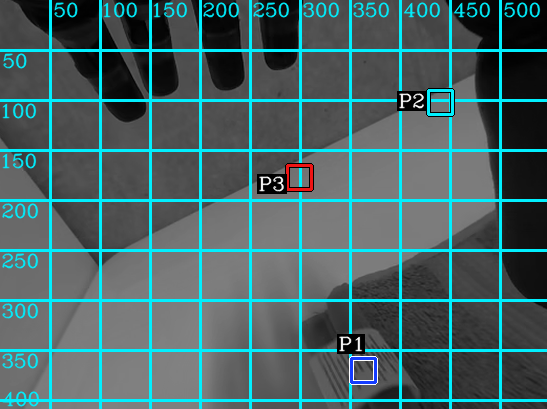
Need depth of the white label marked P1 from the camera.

16.5 centimeters.

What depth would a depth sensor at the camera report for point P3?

54.6 centimeters.

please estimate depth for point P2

56.7 centimeters.

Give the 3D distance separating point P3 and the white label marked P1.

39.5 centimeters.

